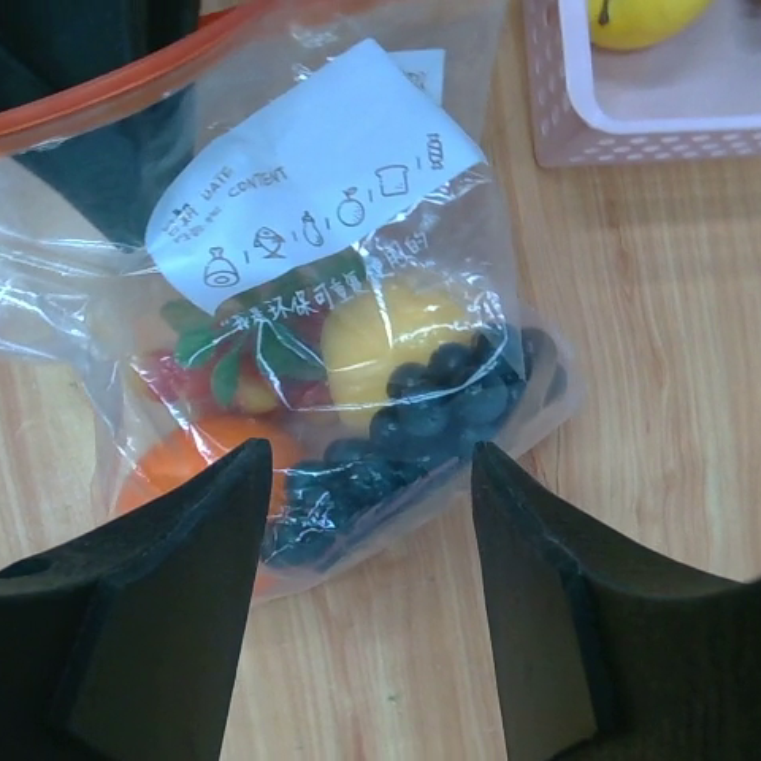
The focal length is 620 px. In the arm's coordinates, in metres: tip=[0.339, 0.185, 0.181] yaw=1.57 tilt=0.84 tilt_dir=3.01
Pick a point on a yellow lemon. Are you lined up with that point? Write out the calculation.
Yellow lemon: at (392, 325)
Going straight down, the gripper lands at: (352, 429)
Offset right in the picture ≈ 0.013 m
Offset up in the picture ≈ 0.034 m
Picture right, in the arm's axes = (cos(yaw), sin(yaw)) = (cos(1.57), sin(1.57)) = (0.001, 1.000)
Picture up, in the arm's axes = (-sin(yaw), cos(yaw)) = (-1.000, 0.001)
Move = offset right × picture right + offset up × picture up = 0.013 × (0.001, 1.000) + 0.034 × (-1.000, 0.001) = (-0.034, 0.013) m
New position = tip + move = (0.339, 0.185) + (-0.034, 0.013) = (0.305, 0.198) m
Length of the move = √((-0.034)² + 0.013²) = 0.036 m
Lined up (within 0.02 m)? 0.036 ≥ 0.02, so no
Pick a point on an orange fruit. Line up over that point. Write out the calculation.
Orange fruit: at (184, 452)
Going straight down, the gripper lands at: (352, 429)
Offset right in the picture ≈ -0.060 m
Offset up in the picture ≈ -0.012 m
Picture right, in the arm's axes = (cos(yaw), sin(yaw)) = (cos(1.57), sin(1.57)) = (0.001, 1.000)
Picture up, in the arm's axes = (-sin(yaw), cos(yaw)) = (-1.000, 0.001)
Move = offset right × picture right + offset up × picture up = -0.060 × (0.001, 1.000) + (-0.012) × (-1.000, 0.001) = (0.012, -0.060) m
New position = tip + move = (0.339, 0.185) + (0.012, -0.060) = (0.351, 0.125) m
Length of the move = √(0.012² + (-0.060)²) = 0.061 m
Already lined up (within 0.02 m)? 0.061 ≥ 0.02, so no
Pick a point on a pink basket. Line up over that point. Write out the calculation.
Pink basket: at (755, 80)
Going straight down, the gripper lands at: (352, 429)
Offset right in the picture ≈ 0.224 m
Offset up in the picture ≈ 0.174 m
Picture right, in the arm's axes = (cos(yaw), sin(yaw)) = (cos(1.57), sin(1.57)) = (0.001, 1.000)
Picture up, in the arm's axes = (-sin(yaw), cos(yaw)) = (-1.000, 0.001)
Move = offset right × picture right + offset up × picture up = 0.224 × (0.001, 1.000) + 0.174 × (-1.000, 0.001) = (-0.174, 0.224) m
New position = tip + move = (0.339, 0.185) + (-0.174, 0.224) = (0.165, 0.409) m
Length of the move = √((-0.174)² + 0.224²) = 0.284 m
Already lined up (within 0.02 m)? 0.284 ≥ 0.02, so no
